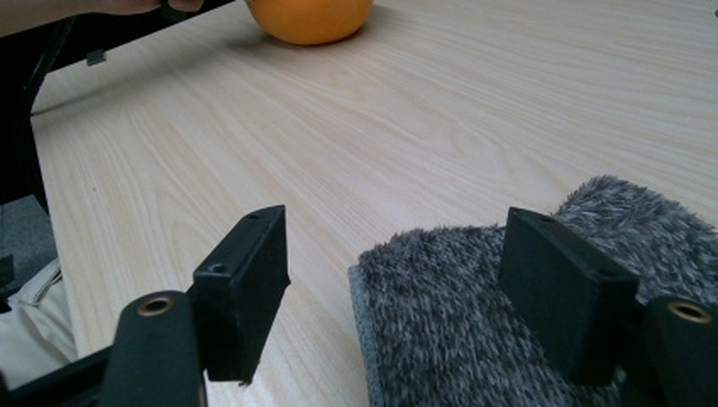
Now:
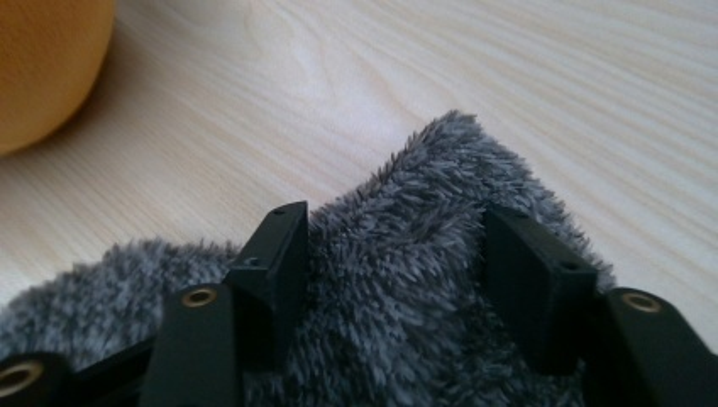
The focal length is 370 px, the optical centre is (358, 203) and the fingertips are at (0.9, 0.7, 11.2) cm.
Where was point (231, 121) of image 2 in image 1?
[446, 189]
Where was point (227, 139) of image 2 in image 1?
[445, 200]
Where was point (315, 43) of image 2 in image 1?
[499, 149]
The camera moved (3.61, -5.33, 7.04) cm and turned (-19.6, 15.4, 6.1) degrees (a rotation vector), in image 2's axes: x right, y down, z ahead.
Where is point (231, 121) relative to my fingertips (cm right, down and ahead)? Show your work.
In image 1: (446, 189)
Lens distortion: small
Corrected for the turn = (446, 189) rotated by (19.6, -15.4, -6.1) degrees = (338, 52)
Disparity in x = 338 - 231 = 107 px
Pixels from centre = 338 - 358 = -20 px
Depth = (focal length * move right - pixels from centre * move ahead) / disparity = (370 * 3.61 - (-20) * 7.04) / 107 = (1335.7 - (-140.8)) / 107 = 1476.5 / 107 = 13.8 cm
Right of the camera = (x - centre x) * depth / focal length = (231 - 358) * 13.8 / 370 = -4.7 cm
Down from the camera = (y - centre y) * depth / focal length = (121 - 203) * 13.8 / 370 = -3.1 cm
From the fingertips = (right, down, depth) - fingertips = (-4.7, -3.1, 13.8) - (0.9, 0.7, 11.2) = (-5.6, -3.8, 2.6) cm
Is that point where the fingertips would close? no
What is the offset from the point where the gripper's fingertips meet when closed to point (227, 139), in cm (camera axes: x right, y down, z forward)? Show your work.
In image 1: (445, 200)
Lens distortion: small
Corrected for the turn = (445, 200) rotated by (19.6, -15.4, -6.1) degrees = (338, 65)
Disparity in x = 338 - 227 = 111 px
Pixels from centre = 338 - 358 = -20 px
Depth = (focal length * move right - pixels from centre * move ahead) / disparity = (370 * 3.61 - (-20) * 7.04) / 111 = (1335.7 - (-140.8)) / 111 = 1476.5 / 111 = 13.3 cm
Right of the camera = (x - centre x) * depth / focal length = (227 - 358) * 13.3 / 370 = -4.7 cm
Down from the camera = (y - centre y) * depth / focal length = (139 - 203) * 13.3 / 370 = -2.3 cm
From the fingertips = (right, down, depth) - fingertips = (-4.7, -2.3, 13.3) - (0.9, 0.7, 11.2) = (-5.6, -3.0, 2.1) cm
Is that point where the fingertips would close? no
